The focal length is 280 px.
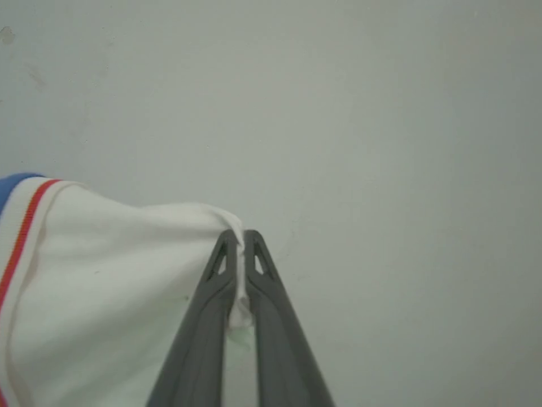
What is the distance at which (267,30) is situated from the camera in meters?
0.267

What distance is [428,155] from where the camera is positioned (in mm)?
316

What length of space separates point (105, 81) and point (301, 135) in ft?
0.648

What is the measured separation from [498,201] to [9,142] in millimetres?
528

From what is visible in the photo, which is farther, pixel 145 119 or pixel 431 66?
pixel 431 66

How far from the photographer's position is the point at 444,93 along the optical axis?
1.038 feet

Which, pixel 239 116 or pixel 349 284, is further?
pixel 349 284

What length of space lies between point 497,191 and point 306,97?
24.8cm

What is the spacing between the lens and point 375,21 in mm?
295

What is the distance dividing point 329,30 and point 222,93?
5.02 inches

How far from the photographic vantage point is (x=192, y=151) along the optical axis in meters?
0.267

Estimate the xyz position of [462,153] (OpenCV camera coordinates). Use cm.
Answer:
(21.1, -5.5, 32.7)

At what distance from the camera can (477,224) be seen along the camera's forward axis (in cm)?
34.2

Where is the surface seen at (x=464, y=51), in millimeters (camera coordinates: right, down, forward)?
(210, -165, 316)

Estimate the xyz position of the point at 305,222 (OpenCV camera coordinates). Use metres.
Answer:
(0.036, 0.020, 0.300)

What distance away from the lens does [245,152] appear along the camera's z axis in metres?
0.272

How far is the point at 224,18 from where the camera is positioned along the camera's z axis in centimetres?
26.0

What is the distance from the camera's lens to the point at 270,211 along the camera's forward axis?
0.284 metres

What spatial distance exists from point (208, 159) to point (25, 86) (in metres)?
0.190

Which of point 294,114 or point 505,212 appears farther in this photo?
point 505,212

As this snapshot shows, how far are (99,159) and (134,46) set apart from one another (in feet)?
0.374
